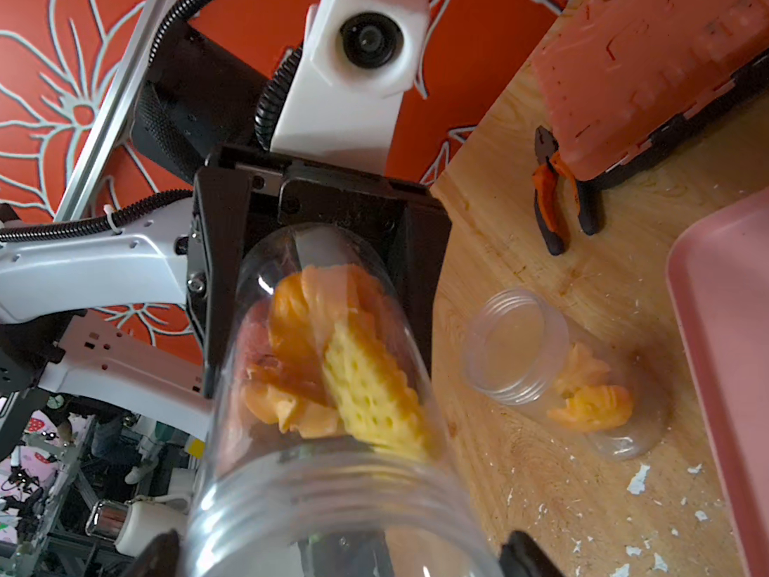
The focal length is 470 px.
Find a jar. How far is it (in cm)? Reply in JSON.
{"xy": [533, 359], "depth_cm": 26.0}
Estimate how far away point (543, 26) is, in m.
0.661
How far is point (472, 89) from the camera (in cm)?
68.9
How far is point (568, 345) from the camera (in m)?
0.263
